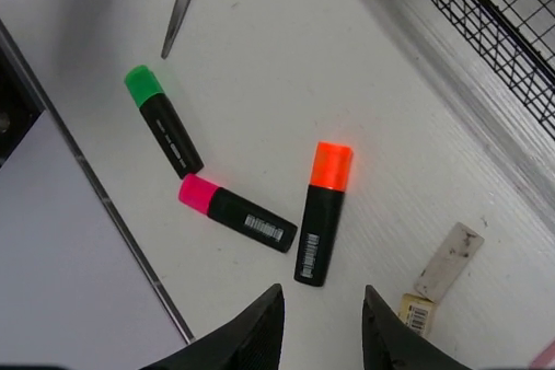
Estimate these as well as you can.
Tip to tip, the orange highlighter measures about 10 cm.
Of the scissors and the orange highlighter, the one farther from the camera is the scissors.
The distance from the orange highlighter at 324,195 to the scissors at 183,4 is 22 cm.
